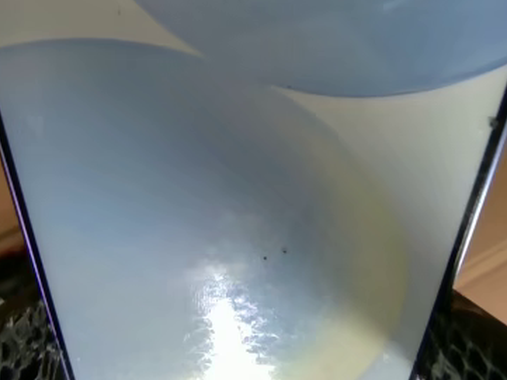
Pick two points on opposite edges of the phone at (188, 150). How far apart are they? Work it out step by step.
True span: about 7.6 cm
Endpoints: (0, 149), (498, 154)
Span in the image = sqrt((498 - 0)^2 + (154 - 149)^2) = 498 px
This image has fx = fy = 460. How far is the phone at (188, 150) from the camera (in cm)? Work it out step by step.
Distance from the camera = focal length * true span / span in the image = 460 * 7.6 / 498 = 7.0 cm
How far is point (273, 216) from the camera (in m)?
0.076
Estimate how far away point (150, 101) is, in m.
0.067
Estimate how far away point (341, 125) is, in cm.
6.8
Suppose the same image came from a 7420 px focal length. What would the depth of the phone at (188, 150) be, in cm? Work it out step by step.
Distance from the camera = focal length * true span / span in the image = 7420 * 7.6 / 498 = 113.2 cm
